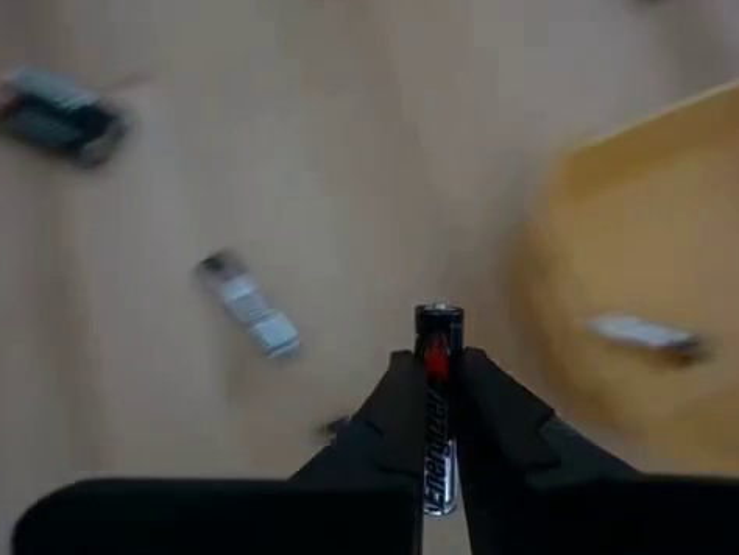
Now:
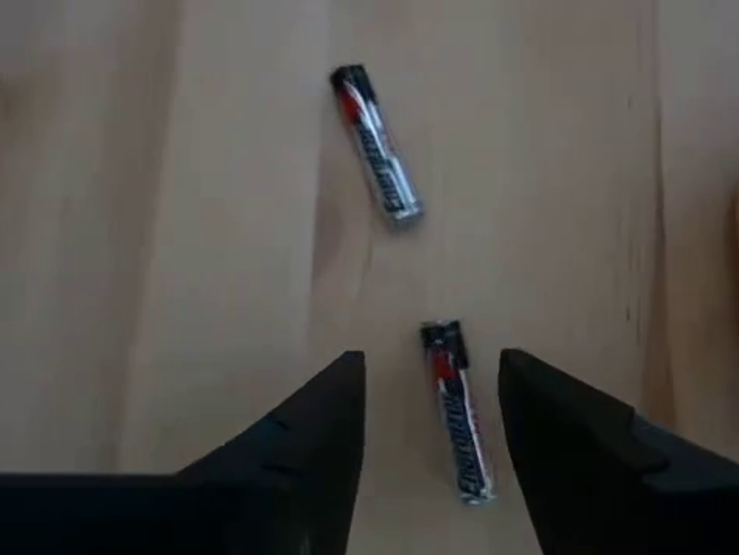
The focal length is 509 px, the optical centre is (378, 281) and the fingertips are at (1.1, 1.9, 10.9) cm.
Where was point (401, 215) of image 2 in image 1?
[275, 355]
